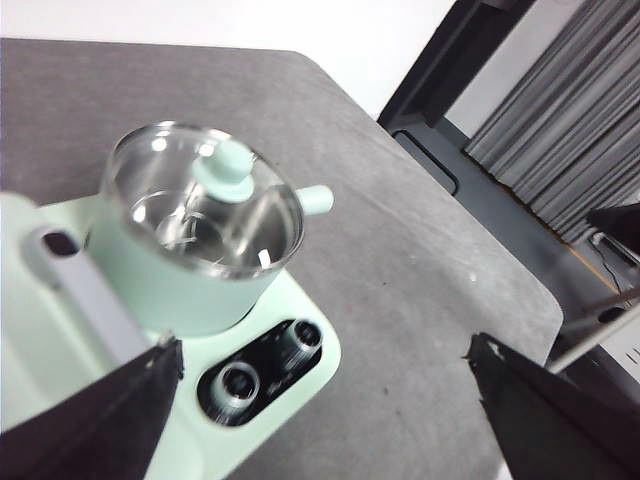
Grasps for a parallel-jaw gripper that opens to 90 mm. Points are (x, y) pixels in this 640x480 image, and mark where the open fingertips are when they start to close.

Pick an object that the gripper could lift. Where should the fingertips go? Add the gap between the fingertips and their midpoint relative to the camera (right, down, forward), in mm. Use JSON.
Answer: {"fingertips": [[299, 374], [302, 316]], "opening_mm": 63, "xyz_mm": [-25, 95, 414]}

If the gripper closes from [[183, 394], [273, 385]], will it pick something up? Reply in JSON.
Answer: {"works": true}

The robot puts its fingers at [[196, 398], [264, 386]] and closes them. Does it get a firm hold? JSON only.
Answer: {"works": true}

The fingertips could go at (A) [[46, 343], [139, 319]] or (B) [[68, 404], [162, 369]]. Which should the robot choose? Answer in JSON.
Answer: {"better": "A", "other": "off_balance"}

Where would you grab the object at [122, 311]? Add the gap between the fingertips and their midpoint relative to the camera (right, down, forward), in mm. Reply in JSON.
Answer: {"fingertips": [[36, 328], [147, 329]], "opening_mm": 65, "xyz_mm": [-150, 57, 294]}

